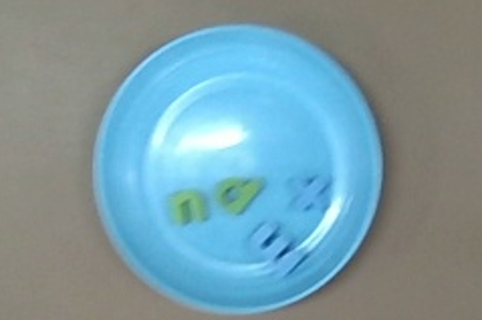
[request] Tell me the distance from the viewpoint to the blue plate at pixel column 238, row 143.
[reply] Looking through the camera, the blue plate at pixel column 238, row 143 is about 56.2 centimetres away.
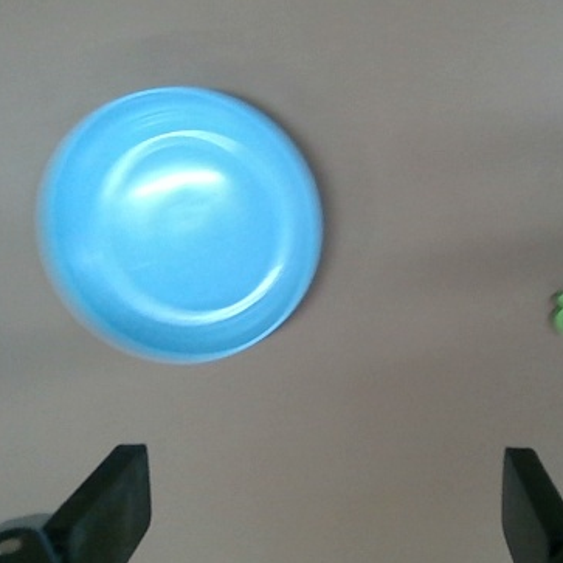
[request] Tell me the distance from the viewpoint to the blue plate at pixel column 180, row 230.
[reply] Looking through the camera, the blue plate at pixel column 180, row 230 is about 45.4 centimetres away.
